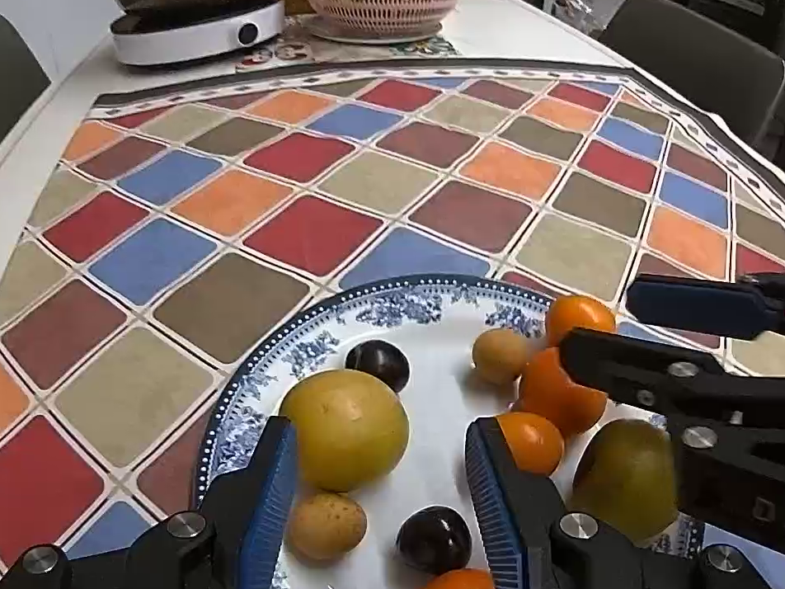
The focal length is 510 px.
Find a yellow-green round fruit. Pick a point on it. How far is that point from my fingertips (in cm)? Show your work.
Where the fingertips would meet: pixel (381, 434), depth ≈ 13.1 cm
Yellow-green round fruit: pixel (353, 428), depth ≈ 17.4 cm
Ahead = object depth − fingertip depth = 17.4 − 13.1 = 4.3 cm
Right of the fingertips ≈ -1.0 cm
Down from the fingertips ≈ 0.9 cm
Distance = √(ahead² + right² + down²) = √(4.3² + (-1.0)² + 0.9²) = 4.5 cm
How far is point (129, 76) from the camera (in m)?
0.557
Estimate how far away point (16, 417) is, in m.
0.212
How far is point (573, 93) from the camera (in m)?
0.522
